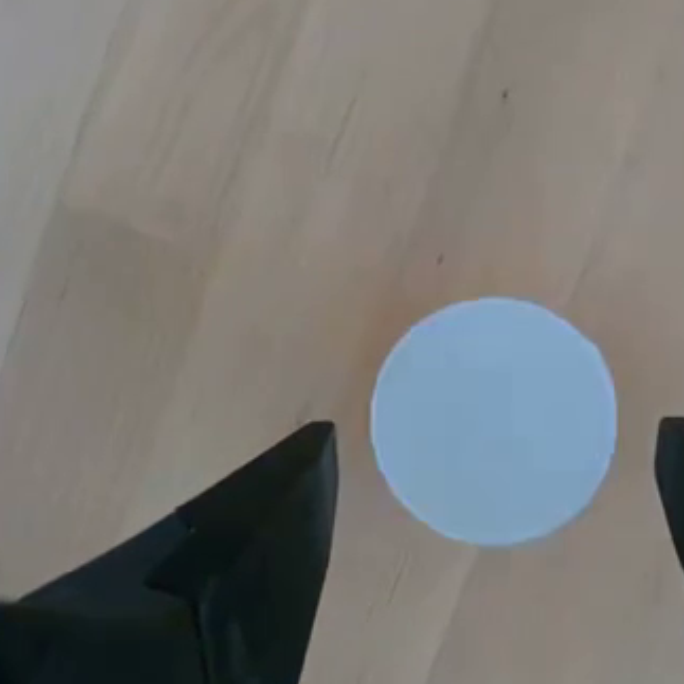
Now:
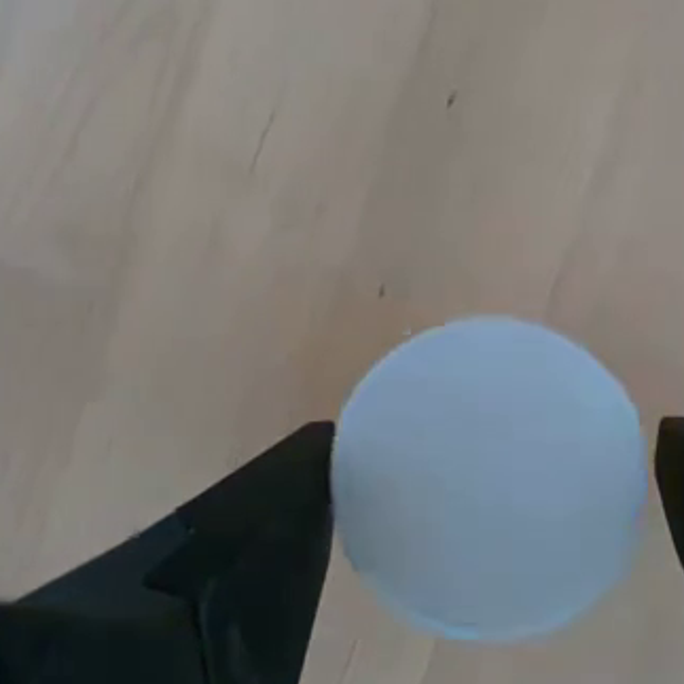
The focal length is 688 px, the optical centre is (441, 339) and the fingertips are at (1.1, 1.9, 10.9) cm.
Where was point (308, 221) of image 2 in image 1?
[375, 207]
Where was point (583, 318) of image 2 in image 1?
[604, 295]
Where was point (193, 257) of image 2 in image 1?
[280, 235]
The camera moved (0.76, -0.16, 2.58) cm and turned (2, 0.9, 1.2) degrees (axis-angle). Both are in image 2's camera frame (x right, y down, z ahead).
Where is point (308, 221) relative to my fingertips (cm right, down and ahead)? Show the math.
In image 1: (375, 207)
Lens distortion: small
Without the rotation = (375, 207) rotated by (-2, -0.9, -1.2) degrees = (362, 233)
Disparity in x = 362 − 308 = 54 px
Pixels from centre = 362 − 441 = -79 px
Depth = (focal length × move right − pixels from centre × move ahead) / disparity = (688 × 0.76 − (-79) × 2.58) / 54 = (522.88 − (-203.82)) / 54 = 726.7 / 54 = 13.5 cm
Right of the camera = (x − centre x) × depth / focal length = (308 − 441) × 13.5 / 688 = -2.6 cm
Down from the camera = (y − centre y) × depth / focal length = (221 − 339) × 13.5 / 688 = -2.3 cm
From the fingertips = (right, down, depth) − fingertips = (-2.6, -2.3, 13.5) − (1.1, 1.9, 10.9) = (-3.7, -4.2, 2.6) cm
If I closed now, would that point be between the fingertips? no
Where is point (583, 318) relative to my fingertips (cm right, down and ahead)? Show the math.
In image 1: (604, 295)
Lens distortion: small, but the parallax is too slight for a reliable depth
Depth by eye ≈ 14.6 cm
Right of the camera = (x − centre x) × depth / focal length = (583 − 441) × 14.6 / 688 = 3.0 cm
Down from the camera = (y − centre y) × depth / focal length = (318 − 339) × 14.6 / 688 = -0.4 cm
From the fingertips = (right, down, depth) − fingertips = (3.0, -0.4, 14.6) − (1.1, 1.9, 10.9) = (1.9, -2.3, 3.7) cm
If I closed now, would that point be between the fingertips? no
